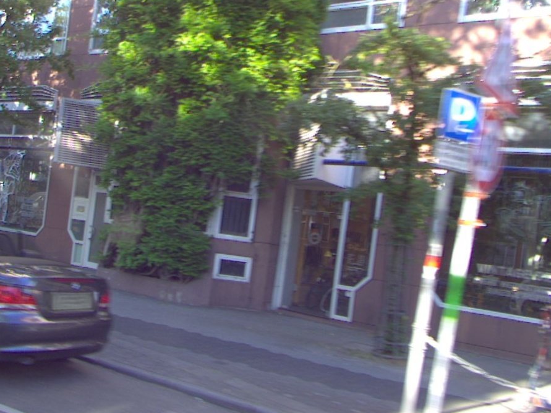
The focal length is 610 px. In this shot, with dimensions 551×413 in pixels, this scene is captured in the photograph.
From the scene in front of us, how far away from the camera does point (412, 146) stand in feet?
30.9

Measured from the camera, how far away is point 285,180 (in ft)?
43.5

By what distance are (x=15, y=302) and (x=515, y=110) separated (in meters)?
4.27

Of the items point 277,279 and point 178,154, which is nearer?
point 178,154

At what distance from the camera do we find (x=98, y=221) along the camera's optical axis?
16.3 meters

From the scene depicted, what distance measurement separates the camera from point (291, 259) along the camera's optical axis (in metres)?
13.8

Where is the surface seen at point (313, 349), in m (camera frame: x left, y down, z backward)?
(-0.57, 2.14, -9.58)

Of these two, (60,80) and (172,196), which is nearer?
(172,196)

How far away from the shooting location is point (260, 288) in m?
12.9

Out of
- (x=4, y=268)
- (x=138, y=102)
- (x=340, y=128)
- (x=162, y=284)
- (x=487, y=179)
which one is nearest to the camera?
(x=487, y=179)

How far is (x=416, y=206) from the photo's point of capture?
8792 millimetres

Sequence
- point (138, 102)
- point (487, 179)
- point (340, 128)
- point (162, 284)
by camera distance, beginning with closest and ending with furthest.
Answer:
point (487, 179)
point (340, 128)
point (138, 102)
point (162, 284)

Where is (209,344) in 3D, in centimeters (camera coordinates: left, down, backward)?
(92, 184, -836)

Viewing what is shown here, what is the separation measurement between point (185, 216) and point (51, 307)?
7.44 meters

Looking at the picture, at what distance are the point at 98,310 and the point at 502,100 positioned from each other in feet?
12.5

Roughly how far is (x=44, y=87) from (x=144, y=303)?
8964 mm

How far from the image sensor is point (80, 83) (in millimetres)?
17087

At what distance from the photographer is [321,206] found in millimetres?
14649

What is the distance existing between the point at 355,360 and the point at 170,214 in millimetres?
5028

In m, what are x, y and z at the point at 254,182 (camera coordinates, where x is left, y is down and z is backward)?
(0.45, -0.47, -12.71)

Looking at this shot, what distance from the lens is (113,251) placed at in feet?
45.2

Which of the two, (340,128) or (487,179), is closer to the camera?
(487,179)

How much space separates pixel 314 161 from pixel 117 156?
4.40m
